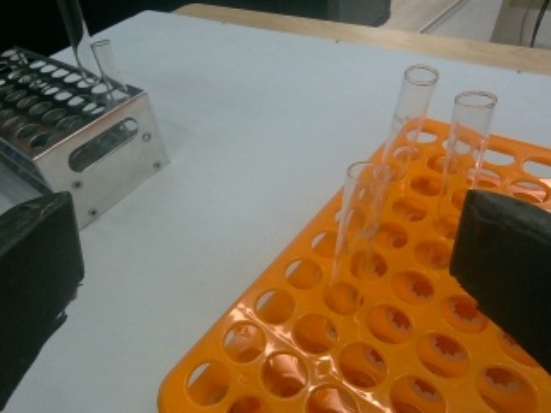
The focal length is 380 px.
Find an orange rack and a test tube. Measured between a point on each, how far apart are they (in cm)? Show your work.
Orange rack: pixel (412, 357), depth ≈ 14.9 cm
Test tube: pixel (420, 73), depth ≈ 17.3 cm
Offset in the image plane ≈ 12.3 cm
Depth offset = 17.3 - 14.9 = 2.4 cm
Total distance = √(offset in the image plane² + depth offset²) = √(12.3² + 2.4²) = 12.5 cm
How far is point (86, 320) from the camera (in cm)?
24.2
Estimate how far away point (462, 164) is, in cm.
17.0
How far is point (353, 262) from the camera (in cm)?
16.2
